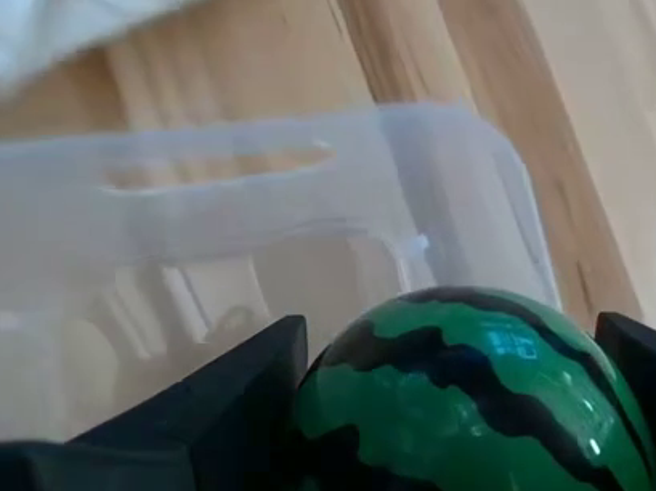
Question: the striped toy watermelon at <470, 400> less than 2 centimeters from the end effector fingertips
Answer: no

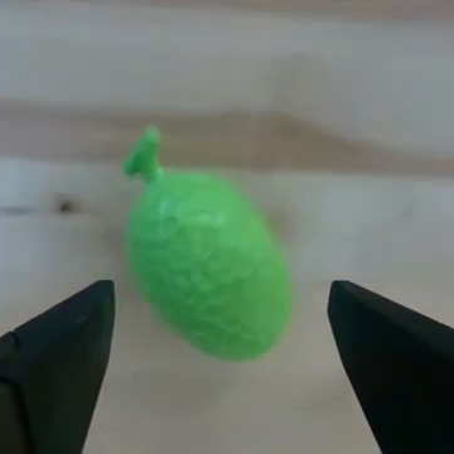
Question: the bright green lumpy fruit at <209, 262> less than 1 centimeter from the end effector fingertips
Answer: no

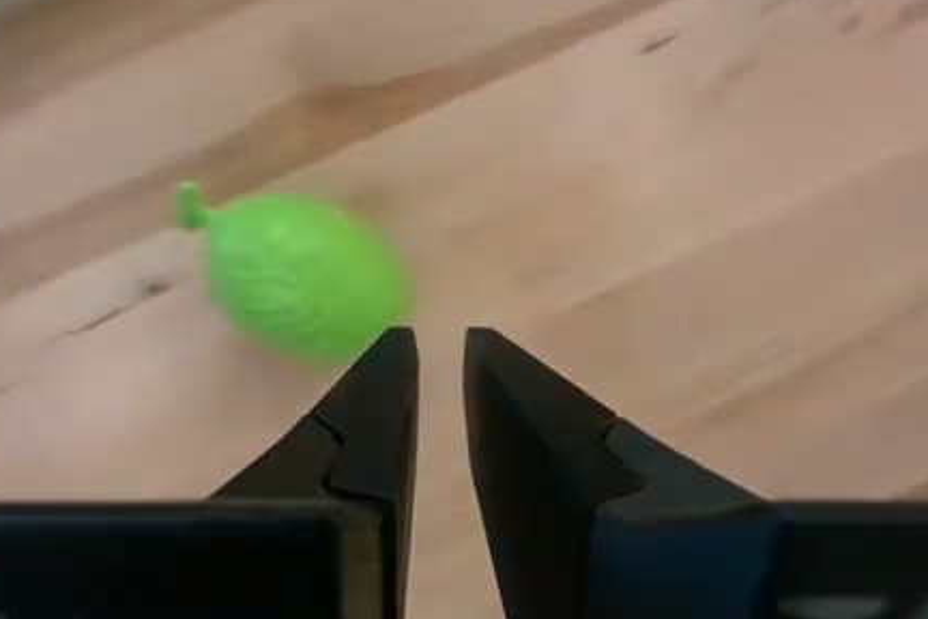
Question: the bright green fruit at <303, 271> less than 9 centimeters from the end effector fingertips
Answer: no

